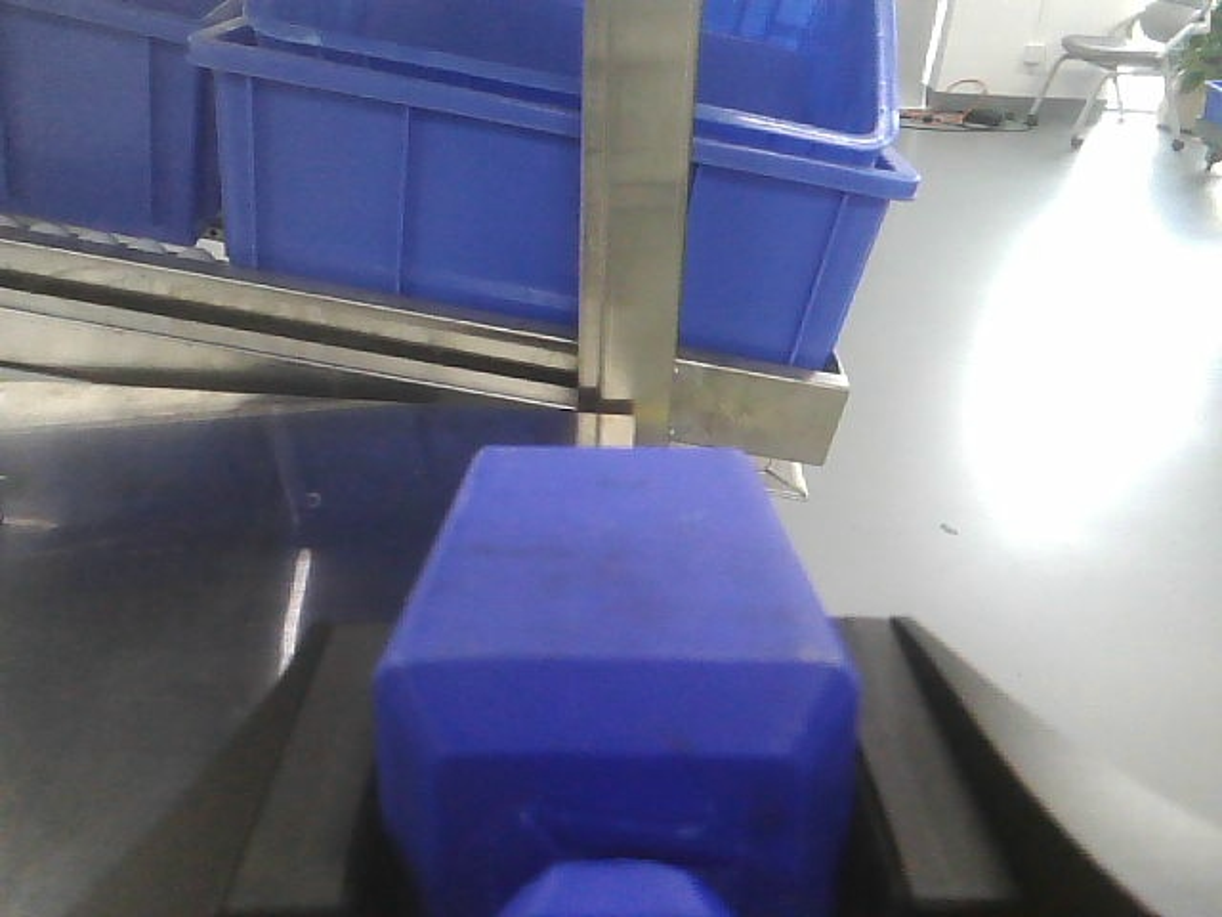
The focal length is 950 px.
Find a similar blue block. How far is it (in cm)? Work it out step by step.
Location: (617, 679)
Edges: (377, 682), (856, 682)
Size in the image = 856 − 377 = 479 px
Real size ≈ 3.9 cm
Depth = focal length × real size ÷ size in the image = 950 × 3.9 ÷ 479 = 7.7 cm
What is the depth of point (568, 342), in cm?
64.2
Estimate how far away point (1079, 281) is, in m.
2.659
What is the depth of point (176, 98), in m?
0.654
